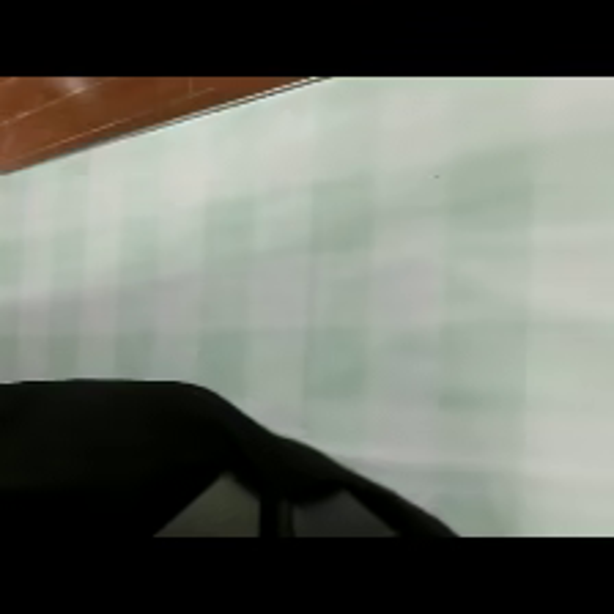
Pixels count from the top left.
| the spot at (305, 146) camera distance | 35.4 cm |
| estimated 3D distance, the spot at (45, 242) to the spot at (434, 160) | 32.4 cm |
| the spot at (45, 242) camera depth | 50.3 cm |
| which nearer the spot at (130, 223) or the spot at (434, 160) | the spot at (434, 160) |
